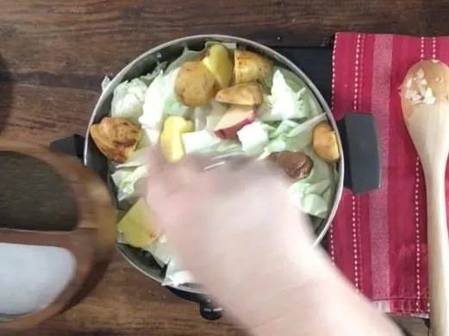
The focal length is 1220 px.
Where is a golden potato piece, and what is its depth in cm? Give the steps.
Location: (115, 138)
Endpoints: (90, 128), (136, 145)
Size in pixels = √((136 - 90)² + (145 - 128)²) = 49 px
Physical size ≈ 5.0 cm
Distance = focal length · physical size / size in pixels = 1220 · 5.0 / 49 = 124.5 cm
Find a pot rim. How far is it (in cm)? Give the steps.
Location: (248, 44)
Endpoints: (109, 83), (344, 165)
Size in pixels = √((344 - 109)² + (165 - 83)²) = 249 px
Physical size ≈ 25.2 cm
Distance = focal length · physical size / size in pixels = 1220 · 25.2 / 249 = 123.5 cm
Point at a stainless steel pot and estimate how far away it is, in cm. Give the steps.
Location: (171, 55)
Endpoints: (89, 130), (376, 140)
Size in pixels = √((376 - 89)² + (140 - 130)²) = 287 px
Physical size ≈ 29.4 cm
Distance = focal length · physical size / size in pixels = 1220 · 29.4 / 287 = 125.0 cm
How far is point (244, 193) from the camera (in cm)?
103.5
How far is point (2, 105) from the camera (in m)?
1.351
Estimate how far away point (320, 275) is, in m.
1.046
